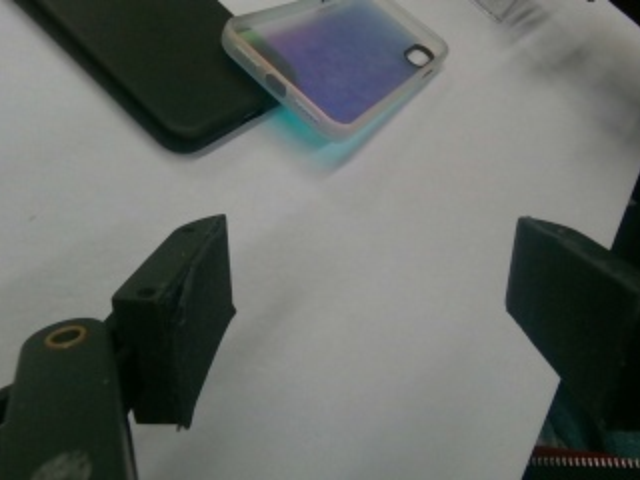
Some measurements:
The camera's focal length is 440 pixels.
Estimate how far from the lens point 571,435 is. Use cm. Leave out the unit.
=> 19.2
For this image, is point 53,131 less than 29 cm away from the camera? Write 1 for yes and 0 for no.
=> 1
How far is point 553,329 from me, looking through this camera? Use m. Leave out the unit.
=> 0.088
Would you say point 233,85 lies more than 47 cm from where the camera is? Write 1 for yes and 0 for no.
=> 0
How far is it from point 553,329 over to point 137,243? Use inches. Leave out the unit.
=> 5.1
